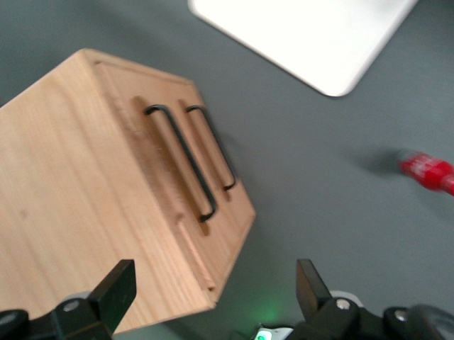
Is the handle seen at x=154, y=108 located at the right of the gripper, in this picture?
Options: No | Yes
=> No
What's the remaining forward stroke to the handle seen at x=154, y=108?
Options: 207 millimetres | 475 millimetres | 313 millimetres
=> 207 millimetres
Gripper needs to go left or right to reach the red bottle?
Options: right | left
=> right
Along the gripper's pointing direction, would the red bottle lie beyond a 400 millimetres advance?
Options: Yes | No
=> No
What vertical jog, in the gripper frame, puts the fingertips in line with the handle seen at x=154, y=108?
Options: down: 107 millimetres | up: 107 millimetres
=> up: 107 millimetres
